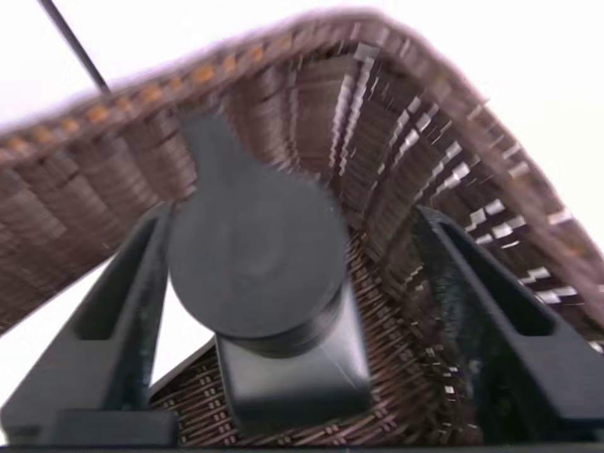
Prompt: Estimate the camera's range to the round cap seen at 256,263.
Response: 0.077 m

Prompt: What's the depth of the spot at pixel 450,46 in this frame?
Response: 0.215 m

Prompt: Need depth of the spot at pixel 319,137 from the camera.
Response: 0.195 m

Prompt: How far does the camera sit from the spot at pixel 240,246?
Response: 0.079 m

